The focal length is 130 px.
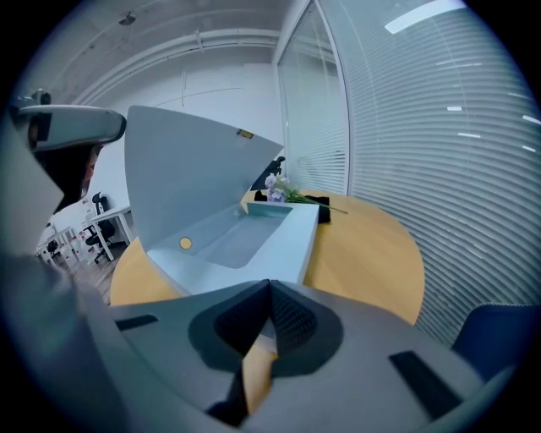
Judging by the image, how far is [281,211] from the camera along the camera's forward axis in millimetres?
355

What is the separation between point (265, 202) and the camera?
0.393 meters

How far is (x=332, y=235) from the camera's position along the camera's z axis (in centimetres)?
29.3

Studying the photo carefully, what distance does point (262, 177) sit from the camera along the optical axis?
4.864ft

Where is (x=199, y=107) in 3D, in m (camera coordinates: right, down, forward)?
(-1.011, -1.520, 1.308)

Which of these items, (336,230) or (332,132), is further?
(332,132)

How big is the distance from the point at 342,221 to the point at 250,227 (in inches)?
10.89

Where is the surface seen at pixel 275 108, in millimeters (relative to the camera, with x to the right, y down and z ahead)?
(60, -1452, 1408)

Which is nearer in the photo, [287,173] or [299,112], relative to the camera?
[299,112]

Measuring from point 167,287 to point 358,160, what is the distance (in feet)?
2.805

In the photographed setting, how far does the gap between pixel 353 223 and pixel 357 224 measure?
0.042 ft

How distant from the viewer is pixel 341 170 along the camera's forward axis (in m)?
0.690

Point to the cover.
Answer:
[186,186]

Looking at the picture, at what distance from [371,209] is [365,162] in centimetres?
25.5

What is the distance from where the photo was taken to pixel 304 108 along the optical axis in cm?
91.3

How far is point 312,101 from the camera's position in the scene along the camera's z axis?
30.60 inches

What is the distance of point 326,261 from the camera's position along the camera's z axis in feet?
0.701

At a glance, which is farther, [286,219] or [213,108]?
[213,108]
